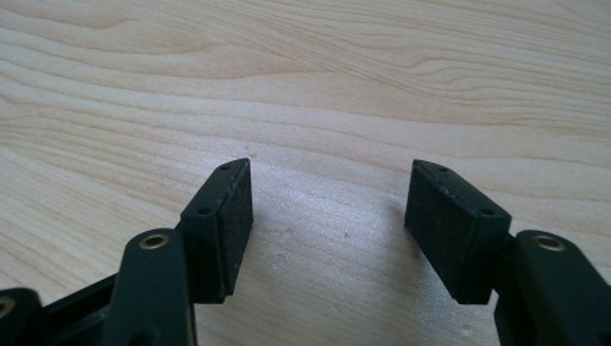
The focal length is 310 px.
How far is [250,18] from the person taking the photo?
0.529 ft

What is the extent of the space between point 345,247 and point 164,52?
0.403ft

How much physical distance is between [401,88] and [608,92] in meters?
0.091

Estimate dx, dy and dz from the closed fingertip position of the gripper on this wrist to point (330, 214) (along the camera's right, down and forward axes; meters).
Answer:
(0.000, 0.008, -0.003)

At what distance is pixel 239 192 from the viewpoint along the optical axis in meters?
0.080

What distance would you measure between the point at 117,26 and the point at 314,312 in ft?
0.542

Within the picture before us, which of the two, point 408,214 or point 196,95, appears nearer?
point 408,214

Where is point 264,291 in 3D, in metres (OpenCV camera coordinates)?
(-0.012, 0.037, 0.097)

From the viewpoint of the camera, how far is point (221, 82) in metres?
0.139

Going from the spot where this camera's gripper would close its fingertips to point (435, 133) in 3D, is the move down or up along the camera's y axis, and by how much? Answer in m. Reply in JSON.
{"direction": "up", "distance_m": 0.022}

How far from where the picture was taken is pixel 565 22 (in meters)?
0.159

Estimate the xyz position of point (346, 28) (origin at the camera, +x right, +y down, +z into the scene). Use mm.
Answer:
(21, -73, 157)

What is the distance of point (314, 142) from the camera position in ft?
0.405

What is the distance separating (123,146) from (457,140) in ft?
0.434

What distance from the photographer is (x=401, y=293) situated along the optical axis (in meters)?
0.096

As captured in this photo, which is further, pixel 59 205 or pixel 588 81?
pixel 588 81

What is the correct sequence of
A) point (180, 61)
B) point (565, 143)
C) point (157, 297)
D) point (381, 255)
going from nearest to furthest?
point (157, 297) < point (381, 255) < point (565, 143) < point (180, 61)

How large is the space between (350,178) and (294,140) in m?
0.027

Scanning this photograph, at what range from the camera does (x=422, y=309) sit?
94 millimetres

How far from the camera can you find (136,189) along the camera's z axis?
11.4 cm

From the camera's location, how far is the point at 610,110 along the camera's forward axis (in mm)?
132

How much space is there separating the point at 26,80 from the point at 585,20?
27.2 cm

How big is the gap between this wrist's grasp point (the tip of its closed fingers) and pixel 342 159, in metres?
0.015

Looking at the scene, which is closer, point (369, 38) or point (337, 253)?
point (337, 253)

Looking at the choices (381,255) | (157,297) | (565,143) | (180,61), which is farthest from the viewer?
(180,61)

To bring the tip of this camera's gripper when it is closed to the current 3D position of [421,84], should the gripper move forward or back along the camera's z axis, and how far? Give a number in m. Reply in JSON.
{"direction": "forward", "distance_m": 0.026}

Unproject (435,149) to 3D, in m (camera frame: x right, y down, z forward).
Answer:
(0.051, -0.009, 0.122)
